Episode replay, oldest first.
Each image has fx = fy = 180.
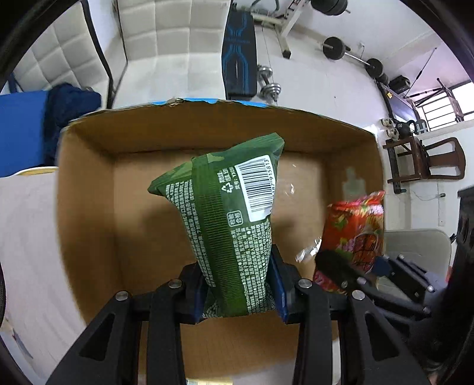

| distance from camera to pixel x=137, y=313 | 5.6 centimetres. |
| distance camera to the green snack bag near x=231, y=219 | 6.8 centimetres. |
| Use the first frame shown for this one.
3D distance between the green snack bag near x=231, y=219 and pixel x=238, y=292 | 3.6 centimetres. |
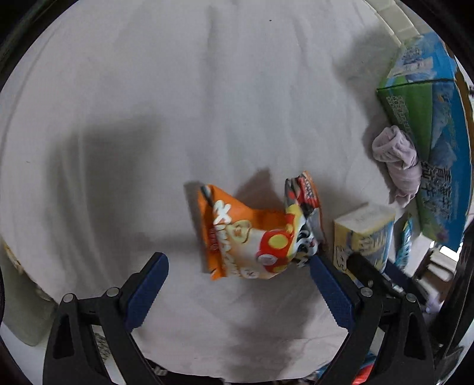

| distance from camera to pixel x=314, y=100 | 15.5 centimetres. |
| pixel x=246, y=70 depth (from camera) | 14.4 centimetres. |
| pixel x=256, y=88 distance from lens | 14.9 centimetres. |
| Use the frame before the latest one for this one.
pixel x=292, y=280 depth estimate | 7.5 centimetres. |
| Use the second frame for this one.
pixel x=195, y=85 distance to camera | 14.3 centimetres. |
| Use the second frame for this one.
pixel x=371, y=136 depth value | 17.0 centimetres. |
